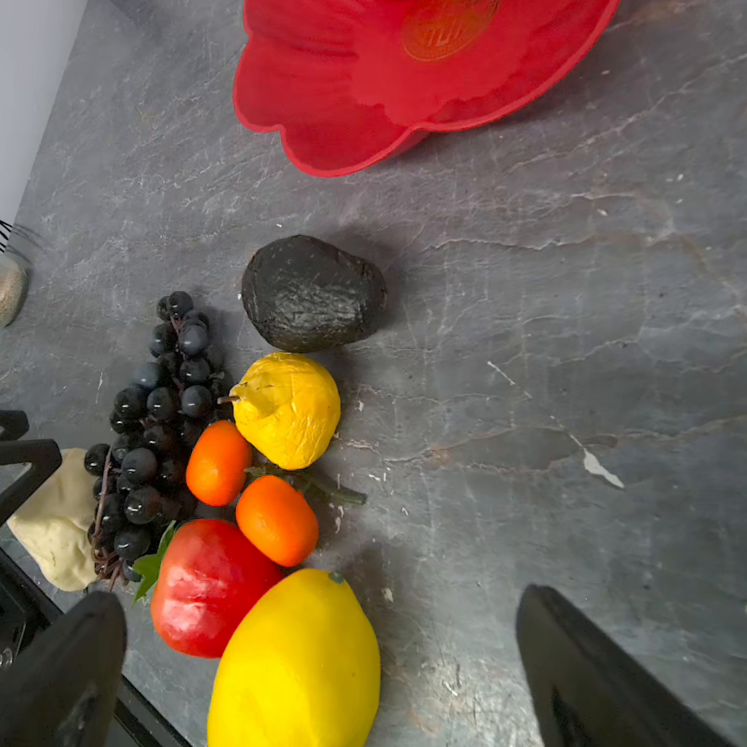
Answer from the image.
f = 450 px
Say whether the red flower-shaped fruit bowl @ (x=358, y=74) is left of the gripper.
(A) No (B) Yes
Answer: (A)
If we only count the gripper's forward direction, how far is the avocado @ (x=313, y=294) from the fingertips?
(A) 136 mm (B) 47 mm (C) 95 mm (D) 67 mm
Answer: (A)
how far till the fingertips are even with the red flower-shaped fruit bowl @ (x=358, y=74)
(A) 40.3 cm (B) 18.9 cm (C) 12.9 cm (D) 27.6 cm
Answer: (D)
